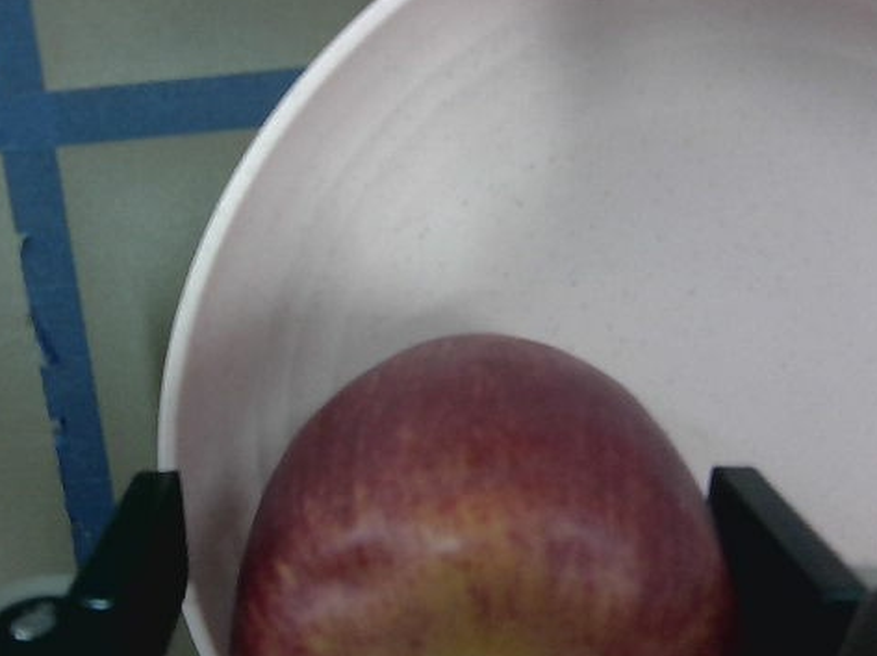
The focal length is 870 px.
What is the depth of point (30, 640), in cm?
9.8
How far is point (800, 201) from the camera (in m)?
0.16
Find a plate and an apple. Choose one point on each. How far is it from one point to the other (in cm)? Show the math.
Plate: pixel (610, 176), depth ≈ 15.7 cm
Apple: pixel (488, 547), depth ≈ 11.0 cm
Difference in the image plane ≈ 6.0 cm
Depth difference = 15.7 − 11.0 = 4.7 cm
Straight-line distance = √(difference in the image plane² + depth difference²) = √(6.0² + 4.7²) = 7.6 cm
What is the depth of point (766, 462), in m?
0.17
